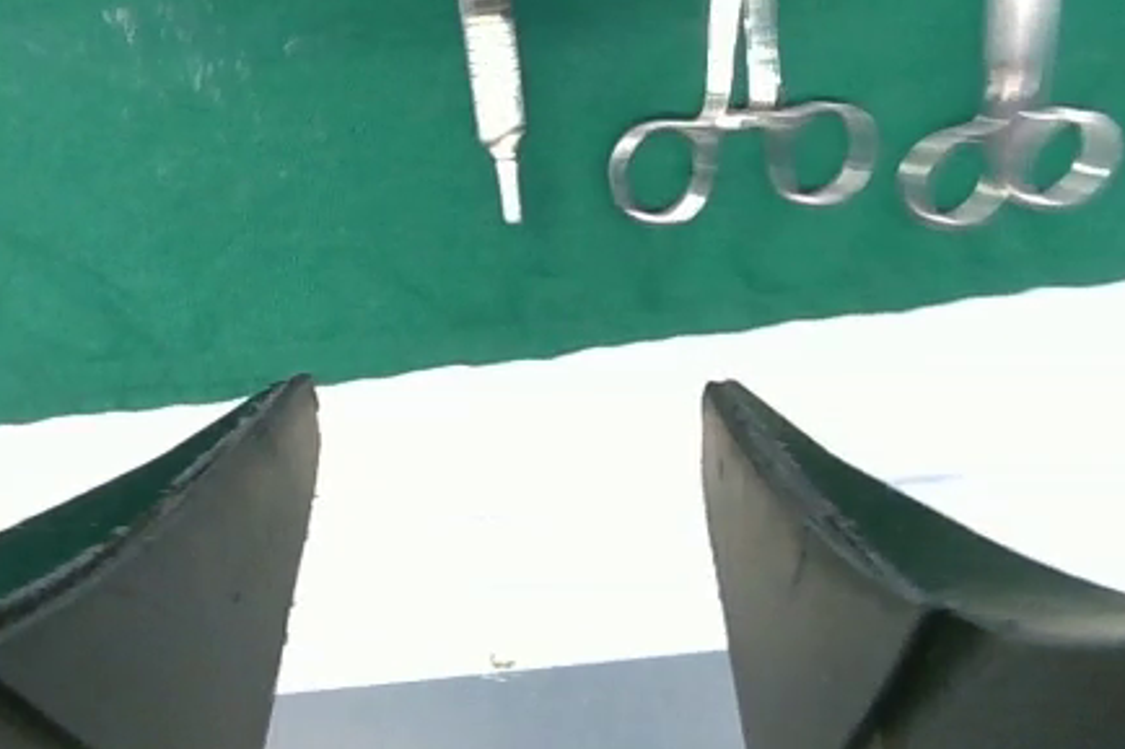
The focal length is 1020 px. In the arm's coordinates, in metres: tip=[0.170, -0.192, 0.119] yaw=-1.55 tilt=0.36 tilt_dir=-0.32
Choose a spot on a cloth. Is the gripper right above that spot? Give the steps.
Cloth: pixel (99, 104)
Where the gripper would land: (474, 119)
Error right in the picture ≈ -0.084 m
Error up in the picture ≈ 0.007 m
Picture right, in the arm's axes = (cos(yaw), sin(yaw)) = (cos(-1.55), sin(-1.55)) = (0.021, -1.000)
Picture up, in the arm's axes = (-sin(yaw), cos(yaw)) = (1.000, 0.021)
Move = error right · picture right + error up · picture up = -0.084 · (0.021, -1.000) + 0.007 · (1.000, 0.021) = (0.005, 0.084) m
Target = tip + move = (0.170, -0.192) + (0.005, 0.084) = (0.175, -0.108) m
Distance to move = √(0.005² + 0.084²) = 0.084 m
Lined up (within 0.02 m)? 0.084 ≥ 0.02, so no
